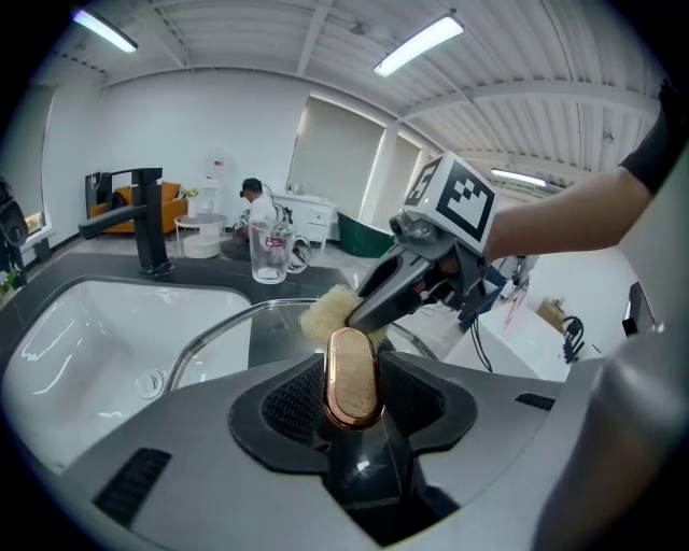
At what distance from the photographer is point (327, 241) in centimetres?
312.8

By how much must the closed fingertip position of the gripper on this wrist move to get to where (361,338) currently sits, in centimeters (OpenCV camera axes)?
(0.0, -0.7, 0.2)

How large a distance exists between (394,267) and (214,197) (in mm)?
2777

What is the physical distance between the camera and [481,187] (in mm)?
111

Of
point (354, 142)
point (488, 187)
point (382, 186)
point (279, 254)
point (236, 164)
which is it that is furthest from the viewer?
point (382, 186)

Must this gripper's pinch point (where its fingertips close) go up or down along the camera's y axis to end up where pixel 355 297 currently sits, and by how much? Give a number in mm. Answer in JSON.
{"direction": "up", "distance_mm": 28}

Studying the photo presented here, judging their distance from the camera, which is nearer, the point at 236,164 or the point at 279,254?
the point at 279,254

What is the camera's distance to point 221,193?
2003 millimetres

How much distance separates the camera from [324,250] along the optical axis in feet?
8.971

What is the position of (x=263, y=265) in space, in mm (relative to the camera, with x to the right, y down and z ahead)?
(-140, -15, 246)

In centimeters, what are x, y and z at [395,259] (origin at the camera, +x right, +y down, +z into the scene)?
(5.4, -1.7, 18.5)

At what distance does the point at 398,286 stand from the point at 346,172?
10.550ft

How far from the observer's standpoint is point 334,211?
289.9cm

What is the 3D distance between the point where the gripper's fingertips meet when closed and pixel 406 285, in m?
0.066

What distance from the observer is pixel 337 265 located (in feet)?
7.649

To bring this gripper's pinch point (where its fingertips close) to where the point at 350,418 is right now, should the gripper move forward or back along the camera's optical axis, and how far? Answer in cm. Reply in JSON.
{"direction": "back", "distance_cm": 3.9}

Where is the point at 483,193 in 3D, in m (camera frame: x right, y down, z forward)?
(0.119, -0.072, 0.112)

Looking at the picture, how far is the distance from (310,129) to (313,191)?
105.9 cm

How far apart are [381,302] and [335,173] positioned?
10.317 ft

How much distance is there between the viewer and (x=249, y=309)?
187mm

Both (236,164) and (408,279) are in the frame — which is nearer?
(408,279)

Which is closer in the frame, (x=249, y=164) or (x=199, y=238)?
(x=199, y=238)

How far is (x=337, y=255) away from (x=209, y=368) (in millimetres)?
2589

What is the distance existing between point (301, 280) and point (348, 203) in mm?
3102

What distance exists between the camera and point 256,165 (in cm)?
205.7

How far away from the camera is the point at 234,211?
7.314 feet

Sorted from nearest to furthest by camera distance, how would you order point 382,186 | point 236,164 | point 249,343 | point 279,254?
point 249,343, point 279,254, point 236,164, point 382,186
